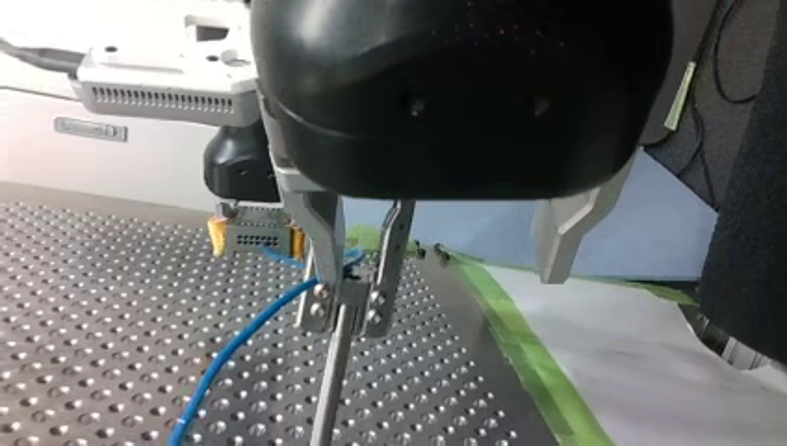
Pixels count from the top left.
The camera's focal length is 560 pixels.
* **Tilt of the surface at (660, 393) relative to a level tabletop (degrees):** 8 degrees
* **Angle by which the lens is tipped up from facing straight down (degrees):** 75 degrees
